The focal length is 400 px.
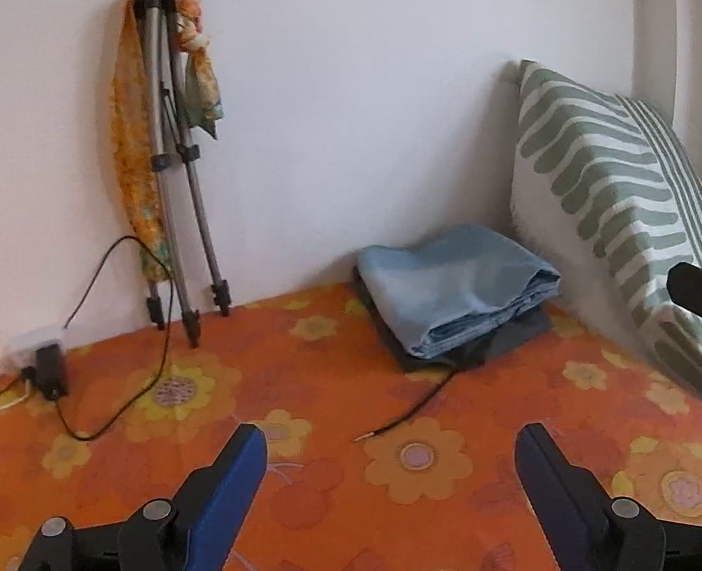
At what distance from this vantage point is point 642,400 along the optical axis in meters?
0.370

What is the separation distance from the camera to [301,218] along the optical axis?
607 mm

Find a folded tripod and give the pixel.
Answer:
[173,166]

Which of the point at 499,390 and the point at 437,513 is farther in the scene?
the point at 499,390

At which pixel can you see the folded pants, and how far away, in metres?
(453,288), 0.513 metres

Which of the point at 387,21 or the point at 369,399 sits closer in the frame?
the point at 369,399

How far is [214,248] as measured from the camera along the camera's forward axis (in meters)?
0.566

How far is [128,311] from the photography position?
0.540m

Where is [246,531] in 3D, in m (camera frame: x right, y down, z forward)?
(-0.089, 0.193, 0.265)

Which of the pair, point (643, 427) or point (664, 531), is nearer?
point (664, 531)

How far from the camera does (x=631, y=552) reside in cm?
4.8

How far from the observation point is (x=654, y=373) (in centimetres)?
41.5

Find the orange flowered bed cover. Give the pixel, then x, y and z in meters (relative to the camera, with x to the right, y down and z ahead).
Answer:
(333, 539), at (-0.018, 0.194, 0.259)

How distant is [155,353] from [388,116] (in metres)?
0.498

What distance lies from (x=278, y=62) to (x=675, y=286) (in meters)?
0.542

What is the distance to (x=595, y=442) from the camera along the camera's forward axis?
324 millimetres

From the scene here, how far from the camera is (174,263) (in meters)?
0.467

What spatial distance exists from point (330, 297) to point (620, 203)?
49.5 cm

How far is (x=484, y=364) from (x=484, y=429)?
11.5 centimetres

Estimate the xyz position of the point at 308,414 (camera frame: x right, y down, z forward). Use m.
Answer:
(-0.045, 0.133, 0.393)

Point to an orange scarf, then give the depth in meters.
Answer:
[131, 166], 0.436 meters

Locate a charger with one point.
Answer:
[49, 369]
